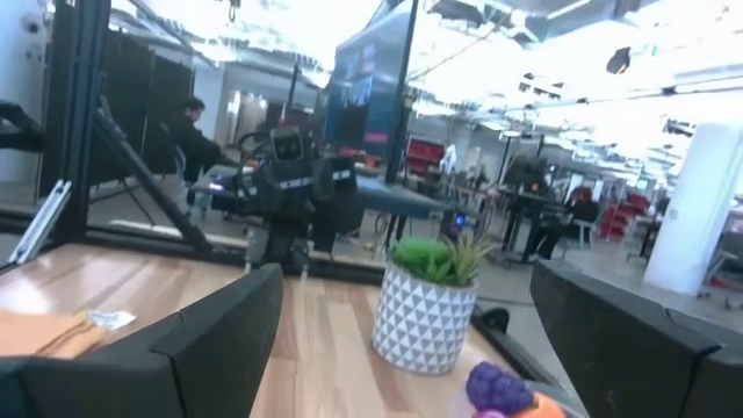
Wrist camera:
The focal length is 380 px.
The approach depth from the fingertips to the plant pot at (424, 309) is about 30.9 centimeters.
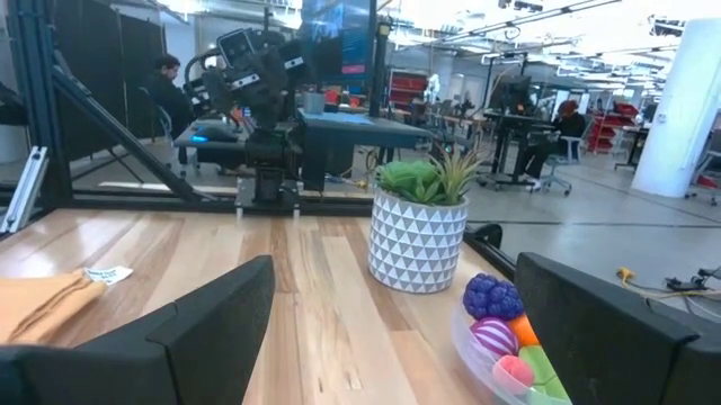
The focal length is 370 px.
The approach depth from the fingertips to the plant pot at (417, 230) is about 32.5 centimeters.
